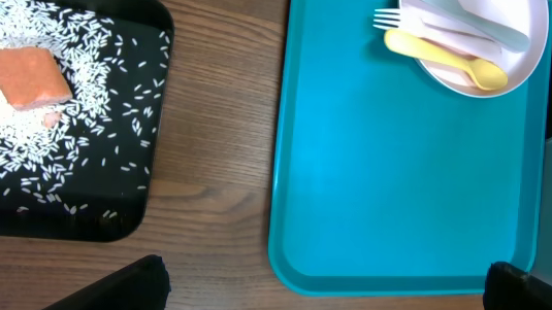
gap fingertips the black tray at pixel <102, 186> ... 25.6 cm
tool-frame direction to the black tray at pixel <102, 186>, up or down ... down
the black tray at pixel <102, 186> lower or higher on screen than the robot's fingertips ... higher
